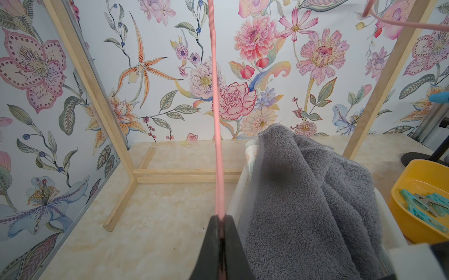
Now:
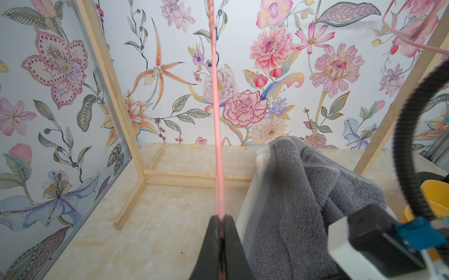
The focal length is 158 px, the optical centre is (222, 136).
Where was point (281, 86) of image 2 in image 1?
[268, 76]
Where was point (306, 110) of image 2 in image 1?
[295, 99]
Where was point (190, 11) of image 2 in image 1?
[169, 3]
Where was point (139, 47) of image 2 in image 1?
[120, 44]
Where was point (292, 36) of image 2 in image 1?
[276, 24]
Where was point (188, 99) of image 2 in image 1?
[175, 95]
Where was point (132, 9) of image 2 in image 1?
[108, 4]
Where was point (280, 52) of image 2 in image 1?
[264, 41]
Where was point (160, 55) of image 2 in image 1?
[143, 51]
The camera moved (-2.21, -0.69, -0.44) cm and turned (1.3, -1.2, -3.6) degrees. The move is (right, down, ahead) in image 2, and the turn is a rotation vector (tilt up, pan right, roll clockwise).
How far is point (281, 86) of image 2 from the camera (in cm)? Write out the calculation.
Same point in image 1: (268, 76)
Lens distortion: small
Without the rotation = (268, 76) rotated by (-1.3, 1.2, 3.6) degrees = (275, 83)
Shift in x = 275 - 281 = -6 px, too small to triangulate
Depth by eye: about 52.0 cm
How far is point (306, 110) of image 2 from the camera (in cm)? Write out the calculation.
Same point in image 1: (295, 99)
Lens distortion: small
Without the rotation = (295, 99) rotated by (-1.3, 1.2, 3.6) degrees = (301, 107)
Shift in x = 301 - 306 = -5 px, too small to triangulate
Depth by eye: about 56.0 cm
